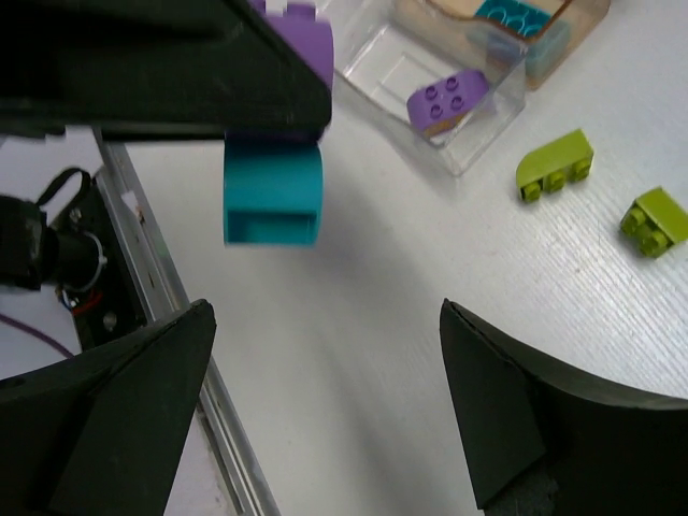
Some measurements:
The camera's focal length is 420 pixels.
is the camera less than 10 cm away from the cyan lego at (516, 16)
No.

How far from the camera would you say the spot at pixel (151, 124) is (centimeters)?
It's roughly 10.5 cm from the lens.

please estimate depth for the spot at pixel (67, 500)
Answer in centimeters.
Estimated at 7.4 cm.

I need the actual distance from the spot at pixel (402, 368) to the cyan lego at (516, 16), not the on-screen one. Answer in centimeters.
My estimate is 26.6 cm.

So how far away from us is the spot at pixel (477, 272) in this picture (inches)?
About 12.0 in from the camera.

